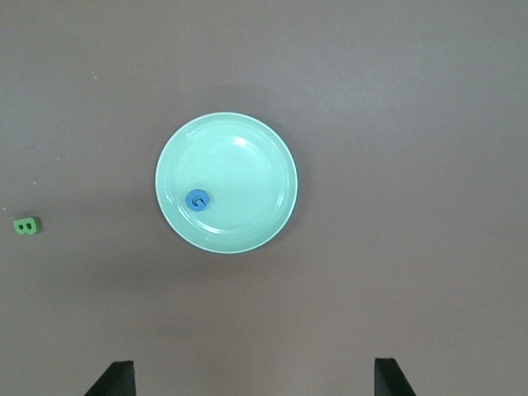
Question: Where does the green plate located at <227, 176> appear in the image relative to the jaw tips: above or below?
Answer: Above

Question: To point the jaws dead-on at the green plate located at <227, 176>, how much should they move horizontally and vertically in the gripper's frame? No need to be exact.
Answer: Left by 6 centimetres, up by 7 centimetres

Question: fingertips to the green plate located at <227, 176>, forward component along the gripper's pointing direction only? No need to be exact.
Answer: 43 centimetres

